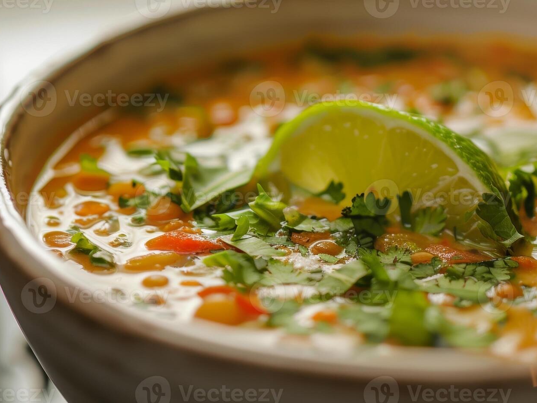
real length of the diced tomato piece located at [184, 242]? 0.016 metres
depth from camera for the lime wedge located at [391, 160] 0.218 metres
